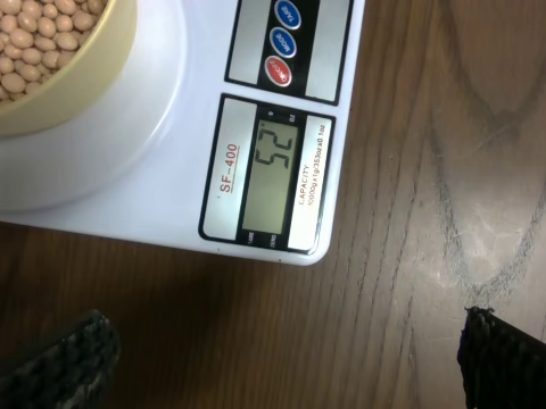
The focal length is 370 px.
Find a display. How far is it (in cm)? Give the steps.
Pixel: (274, 149)
Endpoints: (261, 231), (279, 123)
Apparent size = √((279 - 261)² + (231 - 123)²) = 109 px
Real size ≈ 5.2 cm
Distance from the camera = focal length × real size / apparent size = 370 × 5.2 / 109 = 17.7 cm
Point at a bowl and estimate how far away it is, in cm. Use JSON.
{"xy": [82, 80], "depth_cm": 12.0}
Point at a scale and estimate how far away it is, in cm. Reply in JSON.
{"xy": [193, 166], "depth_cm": 16.7}
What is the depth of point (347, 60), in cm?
18.6
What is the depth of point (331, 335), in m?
0.19
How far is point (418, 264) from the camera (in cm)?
19.8
